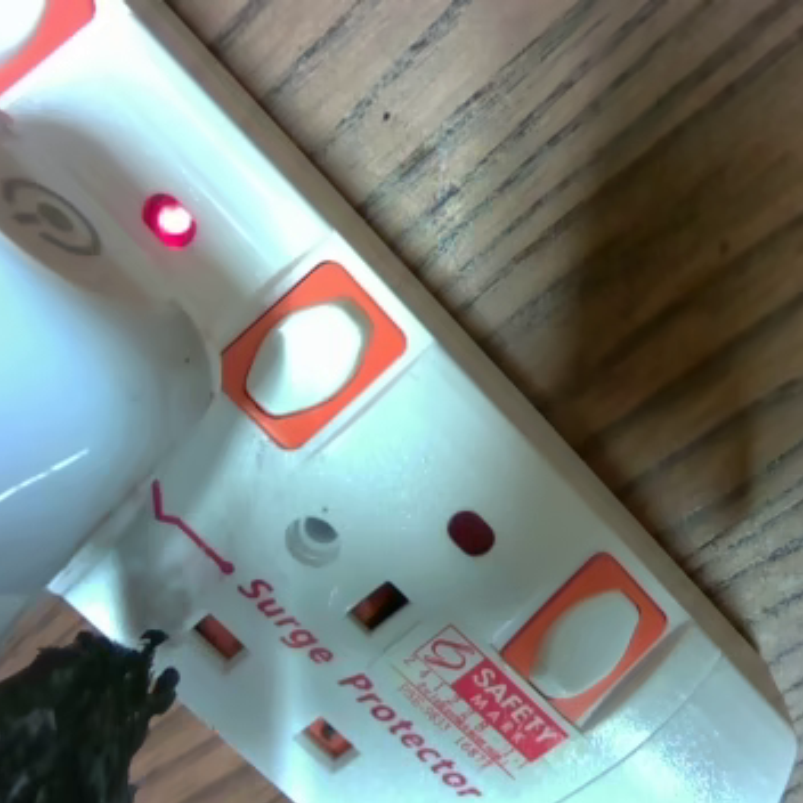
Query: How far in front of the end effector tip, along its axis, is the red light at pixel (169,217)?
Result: Close to 1.9 cm.
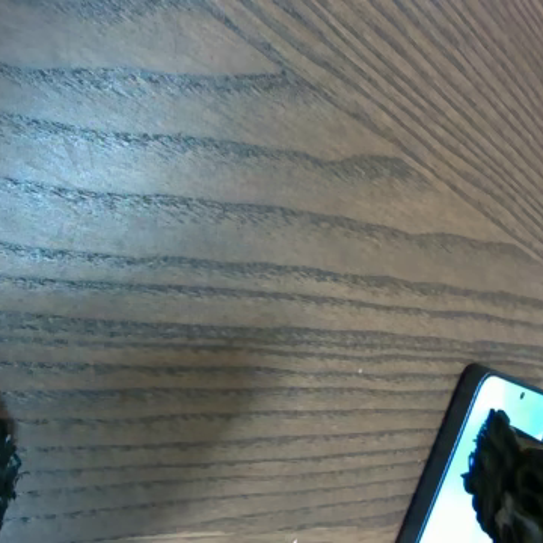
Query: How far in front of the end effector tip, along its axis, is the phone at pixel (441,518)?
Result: Close to 5.8 cm.
